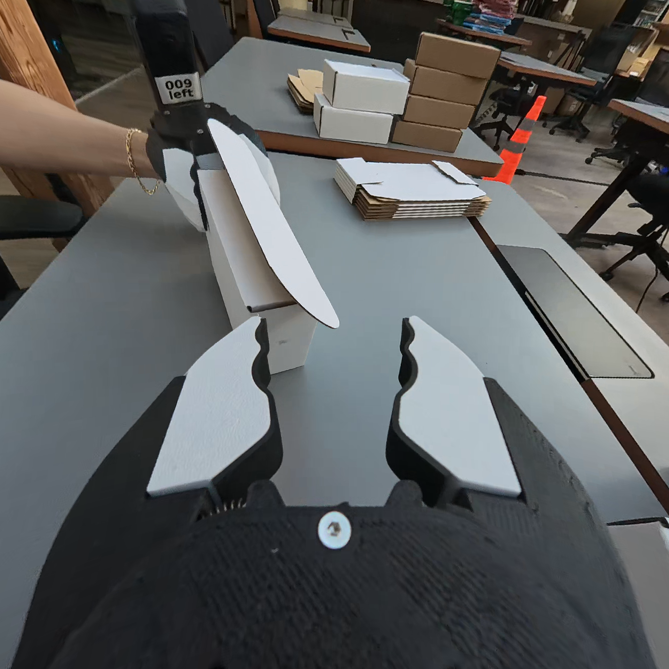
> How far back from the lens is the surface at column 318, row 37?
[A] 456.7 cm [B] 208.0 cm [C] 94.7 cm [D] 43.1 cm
B
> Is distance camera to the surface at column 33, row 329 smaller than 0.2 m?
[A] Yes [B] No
B
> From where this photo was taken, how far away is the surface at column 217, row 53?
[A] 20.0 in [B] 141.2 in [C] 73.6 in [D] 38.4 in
D
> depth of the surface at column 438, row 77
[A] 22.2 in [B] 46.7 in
A
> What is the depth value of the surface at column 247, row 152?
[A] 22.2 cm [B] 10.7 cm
A
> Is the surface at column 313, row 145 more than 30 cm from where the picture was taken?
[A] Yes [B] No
A
